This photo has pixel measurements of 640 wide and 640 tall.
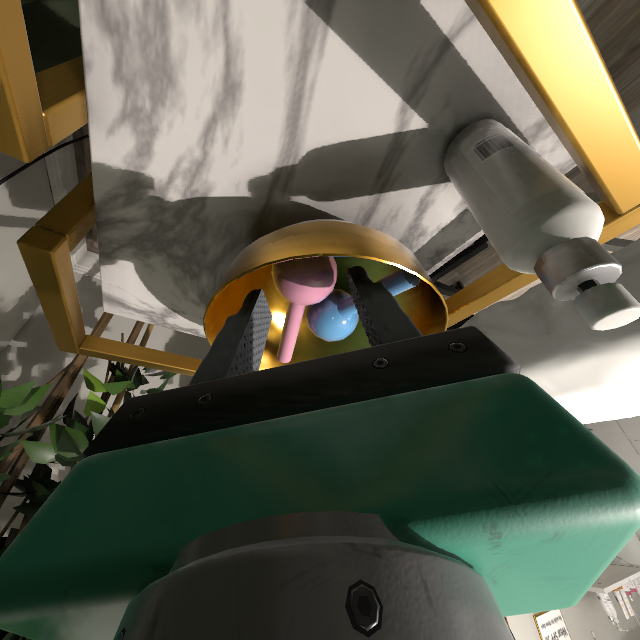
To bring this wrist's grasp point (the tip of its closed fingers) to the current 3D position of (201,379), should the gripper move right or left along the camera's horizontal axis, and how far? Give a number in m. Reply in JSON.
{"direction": "left", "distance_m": 0.038}

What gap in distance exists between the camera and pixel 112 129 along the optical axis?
15.5cm

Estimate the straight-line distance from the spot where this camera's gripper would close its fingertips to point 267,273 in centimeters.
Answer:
7.3

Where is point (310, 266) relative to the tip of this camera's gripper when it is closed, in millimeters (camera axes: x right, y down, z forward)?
(2, -20, 1)

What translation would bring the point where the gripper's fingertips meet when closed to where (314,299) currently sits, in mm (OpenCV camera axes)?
(4, 3, 16)

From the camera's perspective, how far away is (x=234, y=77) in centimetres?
13.6

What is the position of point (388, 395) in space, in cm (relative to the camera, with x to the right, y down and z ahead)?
(1.6, 1.8, 6.0)

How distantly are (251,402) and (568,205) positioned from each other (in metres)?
0.136

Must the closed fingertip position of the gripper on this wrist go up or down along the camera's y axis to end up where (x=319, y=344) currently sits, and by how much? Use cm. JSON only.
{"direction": "down", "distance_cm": 4.8}

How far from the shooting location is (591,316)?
89mm

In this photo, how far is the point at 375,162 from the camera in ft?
0.563

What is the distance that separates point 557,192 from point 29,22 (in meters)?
0.730

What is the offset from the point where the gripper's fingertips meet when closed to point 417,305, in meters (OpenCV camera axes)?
(0.096, 0.006, 0.044)

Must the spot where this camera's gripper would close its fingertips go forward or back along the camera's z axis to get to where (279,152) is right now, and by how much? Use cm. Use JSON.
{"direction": "back", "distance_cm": 1.9}

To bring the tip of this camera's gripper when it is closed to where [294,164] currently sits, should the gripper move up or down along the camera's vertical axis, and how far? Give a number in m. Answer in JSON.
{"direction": "up", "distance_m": 0.086}

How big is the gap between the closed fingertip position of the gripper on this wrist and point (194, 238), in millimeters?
117

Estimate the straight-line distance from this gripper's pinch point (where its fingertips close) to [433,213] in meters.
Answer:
0.121

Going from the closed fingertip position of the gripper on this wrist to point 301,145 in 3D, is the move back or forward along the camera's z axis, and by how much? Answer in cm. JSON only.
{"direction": "back", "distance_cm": 2.2}

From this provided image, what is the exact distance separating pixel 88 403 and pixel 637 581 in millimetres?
3276

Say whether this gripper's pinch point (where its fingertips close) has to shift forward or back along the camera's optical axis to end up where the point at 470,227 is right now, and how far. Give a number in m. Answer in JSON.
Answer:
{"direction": "forward", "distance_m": 0.029}
